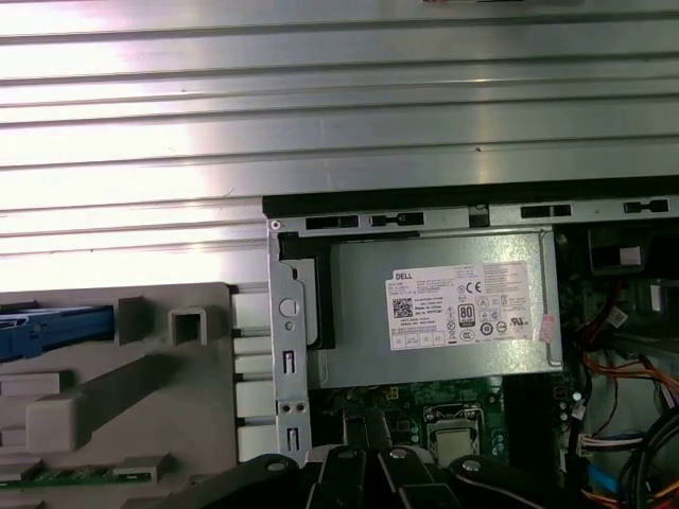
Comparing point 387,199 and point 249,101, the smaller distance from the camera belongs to point 387,199.
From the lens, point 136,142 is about 38.0 centimetres away.
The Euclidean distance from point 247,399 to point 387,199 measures 24.7 centimetres.
